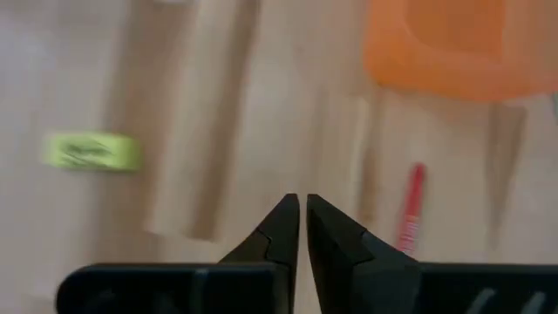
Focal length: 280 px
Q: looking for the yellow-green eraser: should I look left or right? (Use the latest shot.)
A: left
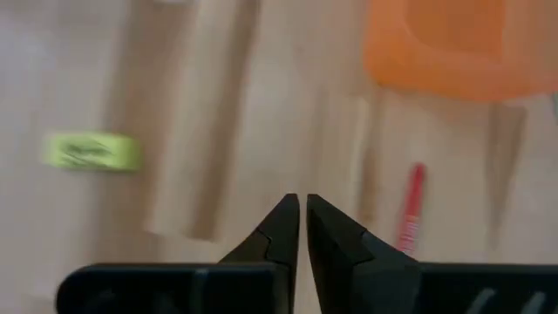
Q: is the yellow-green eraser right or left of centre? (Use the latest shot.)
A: left
